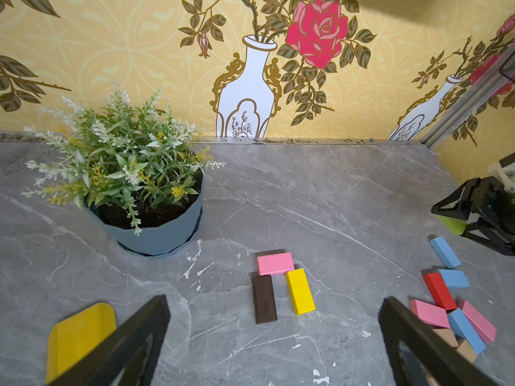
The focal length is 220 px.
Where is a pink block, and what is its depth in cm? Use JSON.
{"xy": [274, 263], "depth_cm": 36.1}
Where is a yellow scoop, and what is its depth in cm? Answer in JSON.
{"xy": [80, 333], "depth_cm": 25.3}
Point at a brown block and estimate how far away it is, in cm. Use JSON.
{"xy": [264, 299], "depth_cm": 32.5}
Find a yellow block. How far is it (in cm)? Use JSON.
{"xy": [299, 292], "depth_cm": 34.5}
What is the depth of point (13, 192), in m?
0.335
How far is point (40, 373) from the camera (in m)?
0.240
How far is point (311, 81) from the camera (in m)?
0.488
